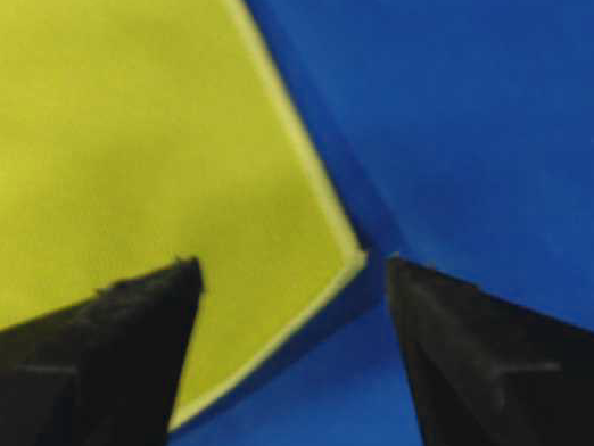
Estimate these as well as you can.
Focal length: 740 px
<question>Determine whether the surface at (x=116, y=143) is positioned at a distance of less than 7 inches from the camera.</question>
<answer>no</answer>
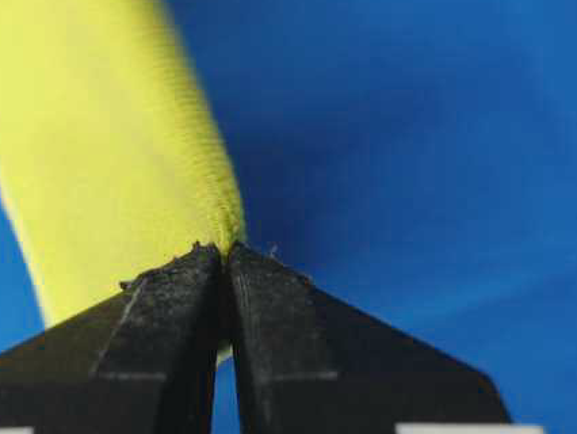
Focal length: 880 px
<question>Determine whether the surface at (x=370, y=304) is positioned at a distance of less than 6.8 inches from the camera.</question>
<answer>no</answer>
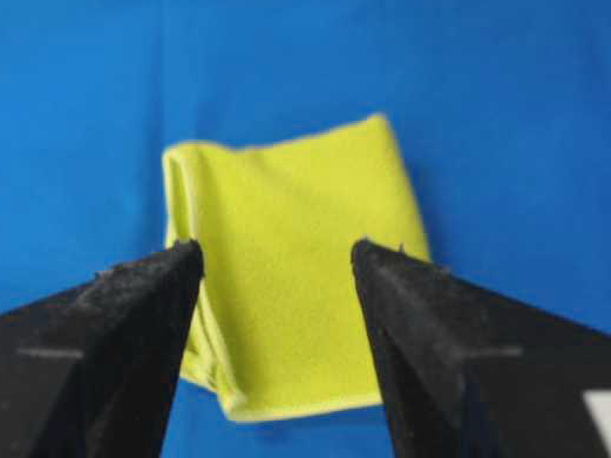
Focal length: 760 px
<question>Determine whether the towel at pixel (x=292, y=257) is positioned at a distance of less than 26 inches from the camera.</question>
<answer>yes</answer>
